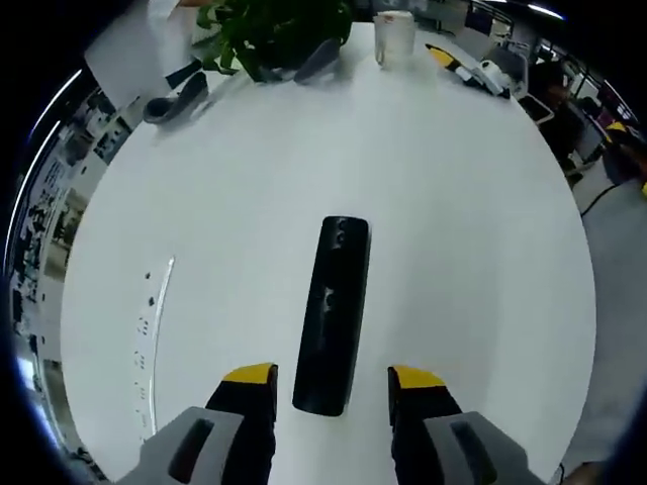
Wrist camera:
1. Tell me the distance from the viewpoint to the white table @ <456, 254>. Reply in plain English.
The estimated depth of the white table @ <456, 254> from the camera is 16 cm.
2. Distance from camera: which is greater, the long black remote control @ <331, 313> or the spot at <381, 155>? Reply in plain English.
Of the long black remote control @ <331, 313> and the spot at <381, 155>, the one with the larger depth is the spot at <381, 155>.
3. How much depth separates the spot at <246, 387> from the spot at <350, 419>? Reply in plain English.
Compared with the spot at <246, 387>, the spot at <350, 419> is farther from the lens by 5 cm.
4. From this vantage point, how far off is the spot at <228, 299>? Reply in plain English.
The picture puts the spot at <228, 299> at a depth of 16 cm.
